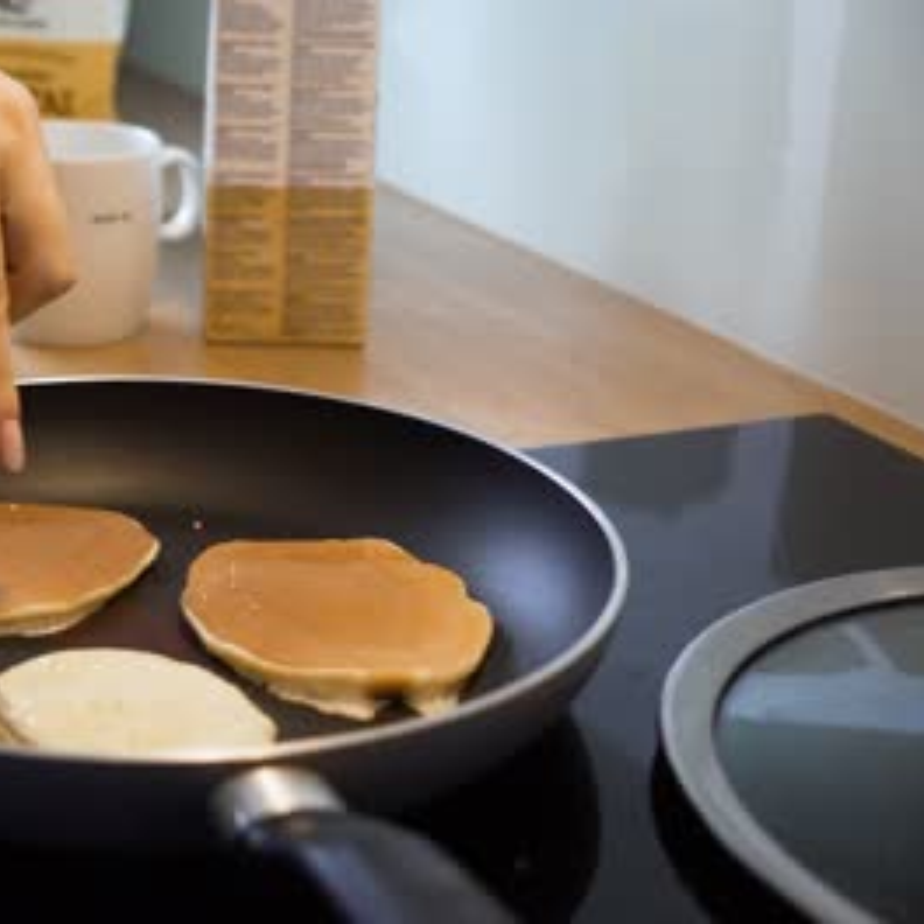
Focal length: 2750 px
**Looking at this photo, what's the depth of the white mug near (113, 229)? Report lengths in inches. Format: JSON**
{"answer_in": 50.0}

